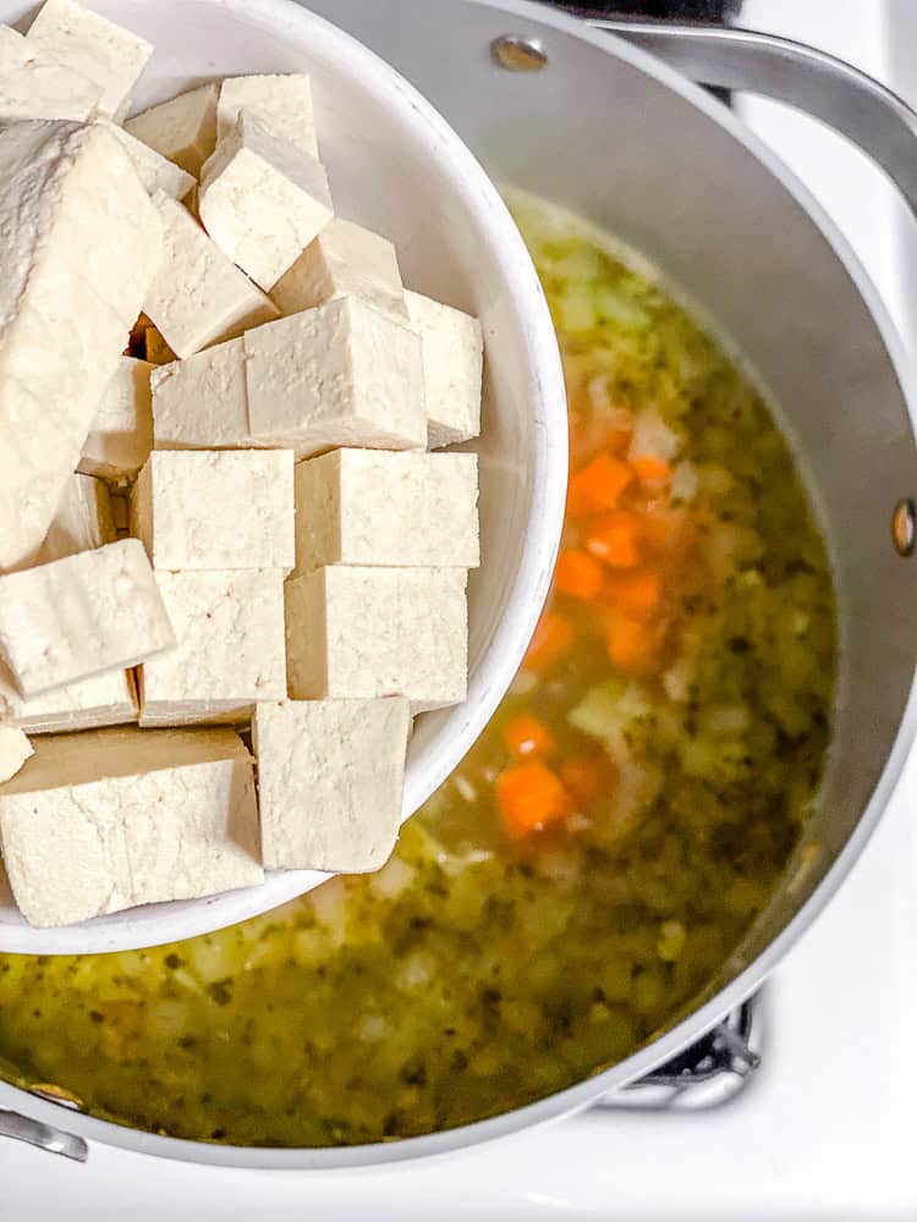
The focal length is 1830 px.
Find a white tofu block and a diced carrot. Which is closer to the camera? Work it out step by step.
White tofu block: at (386, 511), depth ≈ 25.5 cm
Diced carrot: at (531, 798), depth ≈ 32.6 cm
Depths: 25.5 < 32.6
Closer to the camera: white tofu block
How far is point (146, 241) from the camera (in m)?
0.25
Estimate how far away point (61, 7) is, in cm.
25.8
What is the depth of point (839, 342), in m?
0.31
